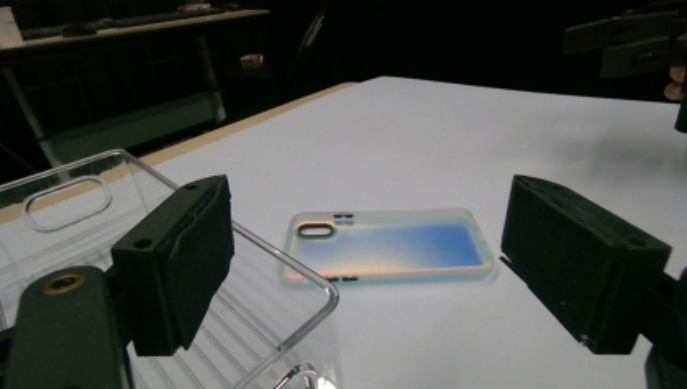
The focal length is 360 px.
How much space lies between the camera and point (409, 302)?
0.226 meters

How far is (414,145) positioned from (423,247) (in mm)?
192

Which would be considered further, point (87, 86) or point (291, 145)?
point (87, 86)

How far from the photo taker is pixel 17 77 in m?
1.260

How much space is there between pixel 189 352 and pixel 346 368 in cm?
9.2

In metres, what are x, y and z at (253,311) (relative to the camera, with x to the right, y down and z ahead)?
(-0.058, 0.075, 0.229)

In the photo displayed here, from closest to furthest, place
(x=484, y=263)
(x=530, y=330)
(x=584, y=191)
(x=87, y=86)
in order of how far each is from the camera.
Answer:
(x=530, y=330) < (x=484, y=263) < (x=584, y=191) < (x=87, y=86)

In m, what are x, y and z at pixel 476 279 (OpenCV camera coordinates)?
(0.090, 0.058, 0.240)

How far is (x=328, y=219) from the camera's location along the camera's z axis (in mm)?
312

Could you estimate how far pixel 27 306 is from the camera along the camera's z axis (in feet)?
0.191

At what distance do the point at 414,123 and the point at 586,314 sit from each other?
0.441 m

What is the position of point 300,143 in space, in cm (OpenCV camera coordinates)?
(-5.5, -6.6, 46.3)

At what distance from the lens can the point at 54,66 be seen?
4.823 feet

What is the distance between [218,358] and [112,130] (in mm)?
1683

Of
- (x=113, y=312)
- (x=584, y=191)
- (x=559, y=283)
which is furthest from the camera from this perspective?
(x=584, y=191)

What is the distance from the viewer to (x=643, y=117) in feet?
1.511

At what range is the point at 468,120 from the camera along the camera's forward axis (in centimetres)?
49.2

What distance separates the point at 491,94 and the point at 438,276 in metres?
0.449

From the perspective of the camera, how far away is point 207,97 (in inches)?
71.54

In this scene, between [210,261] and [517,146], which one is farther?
[517,146]

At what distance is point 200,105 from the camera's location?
181.0 cm

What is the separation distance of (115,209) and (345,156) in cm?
23.5

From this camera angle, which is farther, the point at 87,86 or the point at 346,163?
the point at 87,86
